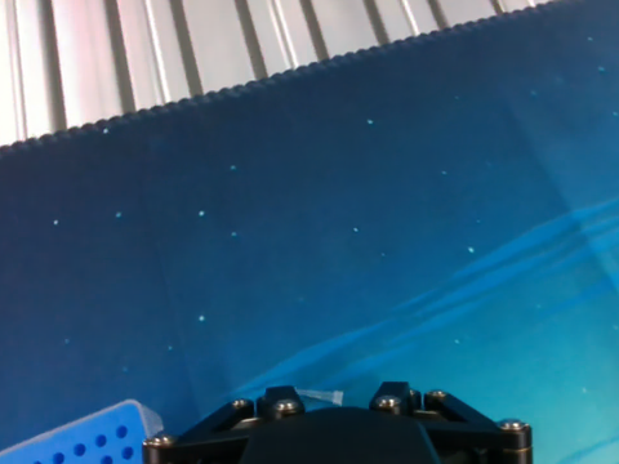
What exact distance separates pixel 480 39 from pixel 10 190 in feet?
0.955

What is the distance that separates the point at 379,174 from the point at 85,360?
0.182m

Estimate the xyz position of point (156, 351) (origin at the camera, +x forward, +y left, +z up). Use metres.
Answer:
(0.296, 0.076, -0.060)

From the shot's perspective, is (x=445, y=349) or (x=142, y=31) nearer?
(x=445, y=349)

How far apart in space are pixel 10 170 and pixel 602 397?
33.7 centimetres

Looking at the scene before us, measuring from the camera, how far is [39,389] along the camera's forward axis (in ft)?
0.954

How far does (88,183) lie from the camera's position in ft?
1.094

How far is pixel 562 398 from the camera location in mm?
281

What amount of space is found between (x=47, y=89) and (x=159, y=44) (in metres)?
0.071

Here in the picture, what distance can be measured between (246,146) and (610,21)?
0.247 metres

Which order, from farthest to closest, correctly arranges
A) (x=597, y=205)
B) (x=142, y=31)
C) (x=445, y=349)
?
1. (x=142, y=31)
2. (x=597, y=205)
3. (x=445, y=349)

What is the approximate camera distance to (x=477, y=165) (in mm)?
331

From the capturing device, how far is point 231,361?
0.961 ft

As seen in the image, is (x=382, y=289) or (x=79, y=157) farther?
(x=79, y=157)

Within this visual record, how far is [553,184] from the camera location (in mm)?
325

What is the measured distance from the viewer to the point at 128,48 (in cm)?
37.0

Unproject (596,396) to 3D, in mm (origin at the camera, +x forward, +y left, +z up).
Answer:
(281, -142, -81)

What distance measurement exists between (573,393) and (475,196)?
0.115 m

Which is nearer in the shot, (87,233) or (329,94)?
(87,233)

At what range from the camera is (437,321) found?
0.298 m

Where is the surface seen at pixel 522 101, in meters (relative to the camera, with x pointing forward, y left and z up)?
(0.347, -0.129, 0.079)

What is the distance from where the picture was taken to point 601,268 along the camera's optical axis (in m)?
0.306

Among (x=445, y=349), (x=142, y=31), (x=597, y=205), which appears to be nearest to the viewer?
(x=445, y=349)
